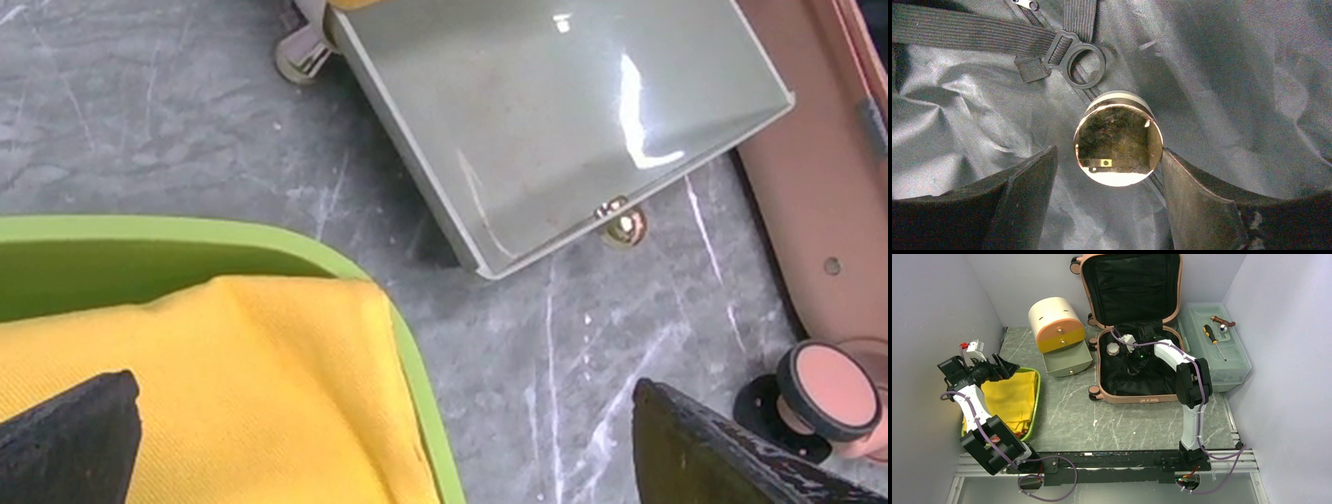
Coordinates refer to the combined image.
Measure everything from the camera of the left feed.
<question>Which one's nearer, the point at [285, 75] or the yellow cloth at [231, 469]?</question>
<answer>The yellow cloth at [231, 469] is closer.</answer>
<question>Find the distance between the point at [55, 433] and the camera.</question>
<answer>Approximately 112 millimeters.</answer>
<question>I want to know how far the point at [540, 135] is from the camera.</question>
<answer>It's 439 millimeters away.</answer>
